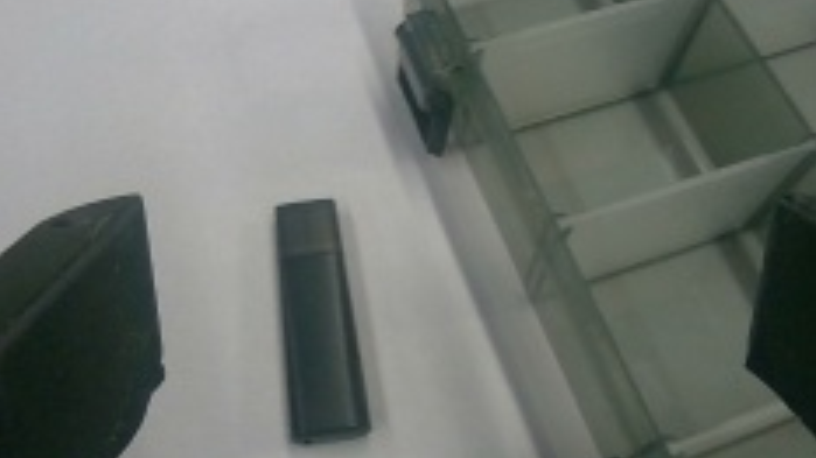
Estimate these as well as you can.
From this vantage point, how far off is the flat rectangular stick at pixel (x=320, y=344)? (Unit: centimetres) It's about 17.8 centimetres away.
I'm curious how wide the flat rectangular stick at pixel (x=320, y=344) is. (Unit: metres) That'd be about 0.017 metres.
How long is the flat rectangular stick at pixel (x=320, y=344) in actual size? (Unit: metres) It comes to about 0.059 metres.
